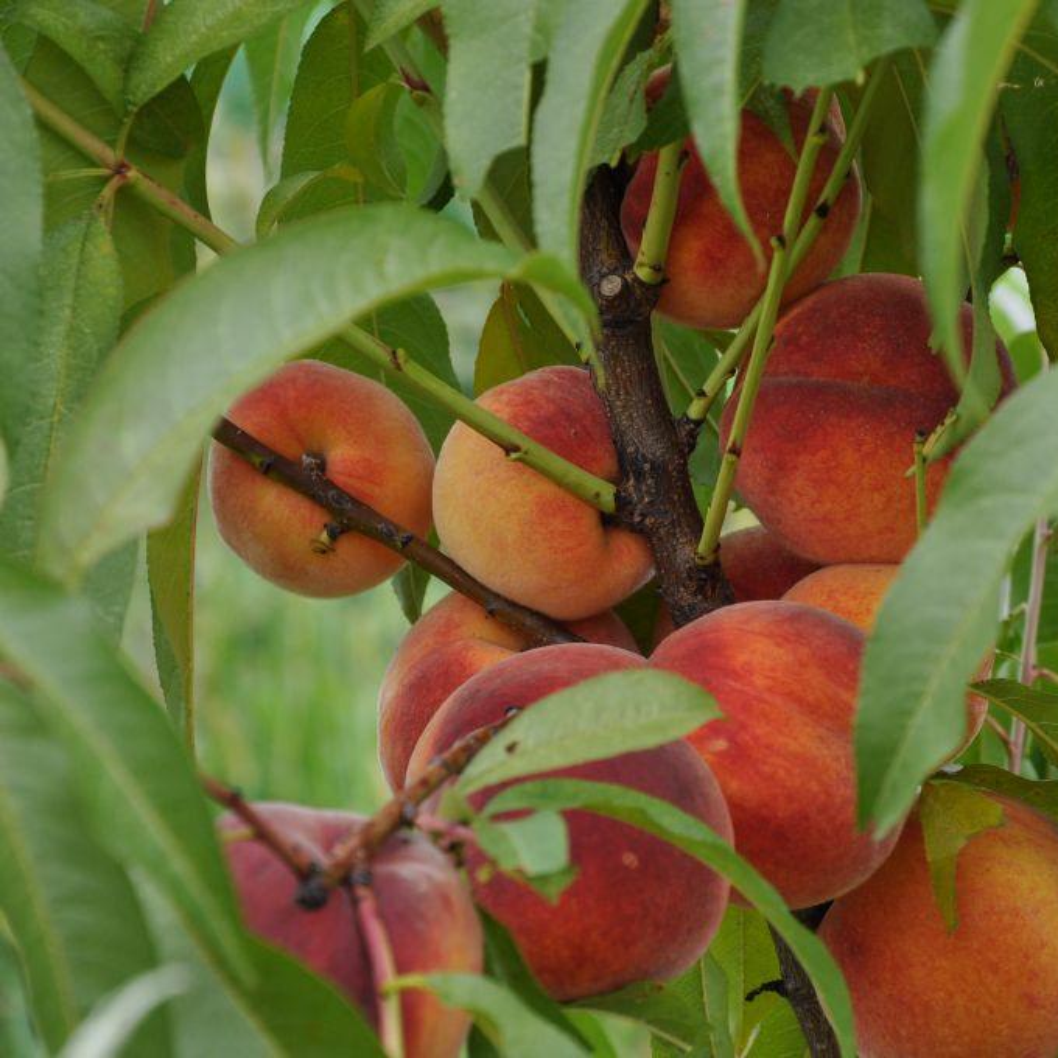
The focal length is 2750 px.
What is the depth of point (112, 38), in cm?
62.4
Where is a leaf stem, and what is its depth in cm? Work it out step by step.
Location: (347, 335)
Edges: (22, 86), (610, 512)
Size in the image = √((610 − 22)² + (512 − 86)²) = 726 px
True size ≈ 16.8 cm
Depth = focal length × true size / size in the image = 2750 × 16.8 / 726 = 63.6 cm
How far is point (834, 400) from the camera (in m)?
0.691
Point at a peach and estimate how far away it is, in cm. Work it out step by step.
Location: (610, 858)
Edges: (515, 657), (652, 979)
Size in the image = √((652 − 515)² + (979 − 657)²) = 350 px
True size ≈ 6.9 cm
Depth = focal length × true size / size in the image = 2750 × 6.9 / 350 = 54.2 cm
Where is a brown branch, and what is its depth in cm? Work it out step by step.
Location: (644, 414)
Edges: (593, 176), (688, 621)
Size in the image = √((688 − 593)² + (621 − 176)²) = 455 px
True size ≈ 11.2 cm
Depth = focal length × true size / size in the image = 2750 × 11.2 / 455 = 67.7 cm
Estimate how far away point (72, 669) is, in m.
0.440
